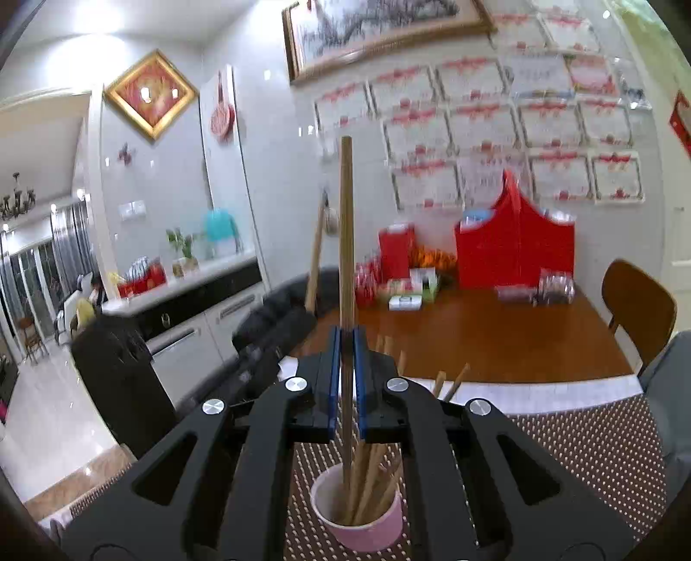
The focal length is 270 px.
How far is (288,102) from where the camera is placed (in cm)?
111.1

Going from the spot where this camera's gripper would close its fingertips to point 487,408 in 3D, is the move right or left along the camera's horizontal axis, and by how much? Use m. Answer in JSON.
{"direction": "right", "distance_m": 0.040}

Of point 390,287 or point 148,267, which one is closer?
point 390,287

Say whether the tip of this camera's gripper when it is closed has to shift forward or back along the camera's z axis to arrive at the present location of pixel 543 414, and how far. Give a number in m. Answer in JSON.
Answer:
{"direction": "forward", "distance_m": 0.149}

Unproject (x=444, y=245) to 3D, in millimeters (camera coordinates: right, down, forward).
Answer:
(382, -78, 994)

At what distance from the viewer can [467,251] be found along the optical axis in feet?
2.567

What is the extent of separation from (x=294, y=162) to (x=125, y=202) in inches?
37.32

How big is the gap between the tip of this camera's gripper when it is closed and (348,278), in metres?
0.031

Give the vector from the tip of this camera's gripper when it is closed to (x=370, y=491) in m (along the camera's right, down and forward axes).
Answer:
(0.021, 0.175, 0.053)

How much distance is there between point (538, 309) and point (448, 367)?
0.341 metres

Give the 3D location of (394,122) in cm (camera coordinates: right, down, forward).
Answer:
(18.7, -56.5, 93.3)

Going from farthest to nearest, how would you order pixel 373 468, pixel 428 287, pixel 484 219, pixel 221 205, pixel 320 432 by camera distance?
pixel 221 205 → pixel 428 287 → pixel 484 219 → pixel 373 468 → pixel 320 432

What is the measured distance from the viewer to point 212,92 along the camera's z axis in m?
1.262

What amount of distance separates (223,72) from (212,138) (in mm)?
440

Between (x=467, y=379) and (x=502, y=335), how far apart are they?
171 millimetres

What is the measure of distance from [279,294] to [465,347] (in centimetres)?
57.9

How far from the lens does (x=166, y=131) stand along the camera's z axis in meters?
1.185

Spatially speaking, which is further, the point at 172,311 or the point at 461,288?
the point at 172,311

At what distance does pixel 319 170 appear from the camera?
3.789 ft

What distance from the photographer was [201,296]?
3.774 feet

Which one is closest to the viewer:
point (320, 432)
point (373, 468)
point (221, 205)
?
point (320, 432)

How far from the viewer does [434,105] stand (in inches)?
32.91

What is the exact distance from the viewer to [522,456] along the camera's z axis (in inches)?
1.71

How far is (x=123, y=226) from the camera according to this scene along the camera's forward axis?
3.334 feet

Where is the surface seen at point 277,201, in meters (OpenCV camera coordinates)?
(-0.359, -0.331, 1.323)

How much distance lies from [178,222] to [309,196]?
2.674ft

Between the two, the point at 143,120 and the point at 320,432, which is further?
the point at 143,120
